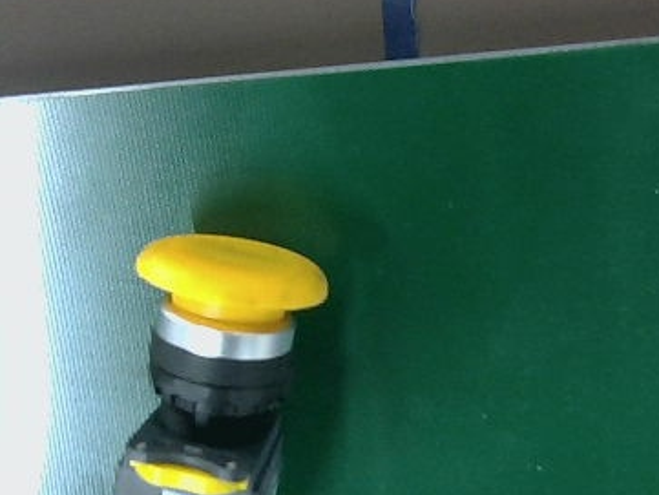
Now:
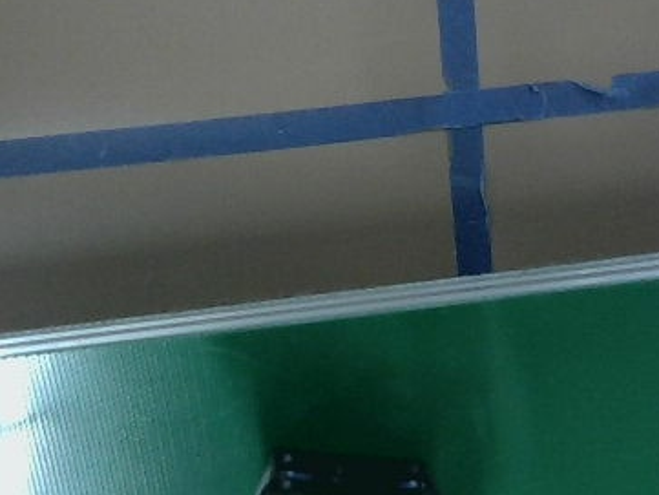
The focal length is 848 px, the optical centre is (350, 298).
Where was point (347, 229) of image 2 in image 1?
[282, 43]
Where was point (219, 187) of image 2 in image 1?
out of view
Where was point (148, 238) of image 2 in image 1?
[96, 47]
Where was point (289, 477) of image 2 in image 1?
moved
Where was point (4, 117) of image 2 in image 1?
out of view
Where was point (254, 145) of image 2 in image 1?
out of view
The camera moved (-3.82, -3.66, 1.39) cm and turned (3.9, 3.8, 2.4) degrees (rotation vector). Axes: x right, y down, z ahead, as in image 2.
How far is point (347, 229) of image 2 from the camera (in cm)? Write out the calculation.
In image 1: (282, 43)
Lens distortion: small
Without the rotation = (282, 43) rotated by (-3.9, -3.8, -2.4) degrees = (217, 107)
Parallax in x = 217 - 347 = -130 px
Pixels from centre = 217 - 350 = -133 px
Depth = (focal length * move right - pixels from centre * move ahead) / parallax = (848 * (-3.82) - (-133) * 1.39) / (-130) = (-3239.36 - (-184.87)) / (-130) = -3054.49 / (-130) = 23.5 cm
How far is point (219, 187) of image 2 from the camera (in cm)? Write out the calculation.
In image 1: out of view, so can't triangulate
Estimated depth ≈ 23.3 cm
